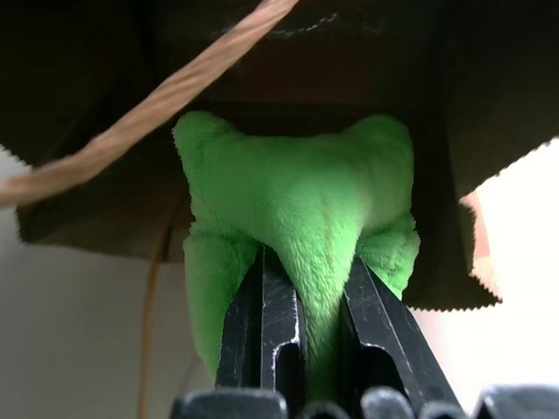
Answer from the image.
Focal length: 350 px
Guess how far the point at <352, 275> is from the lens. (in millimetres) 69
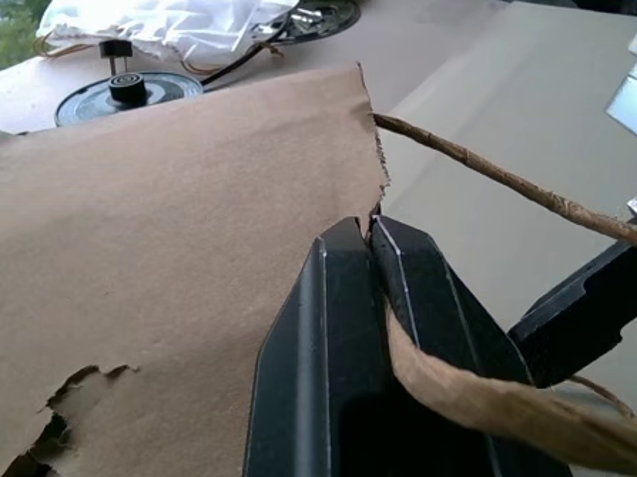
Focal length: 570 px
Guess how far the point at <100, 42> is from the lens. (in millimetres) 568
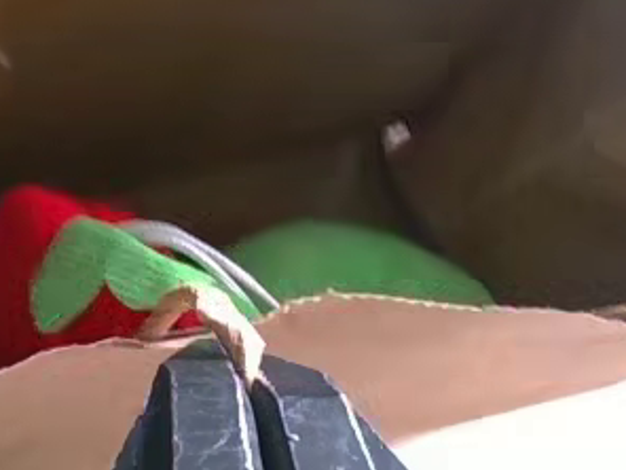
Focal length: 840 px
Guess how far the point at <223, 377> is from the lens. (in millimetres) 79
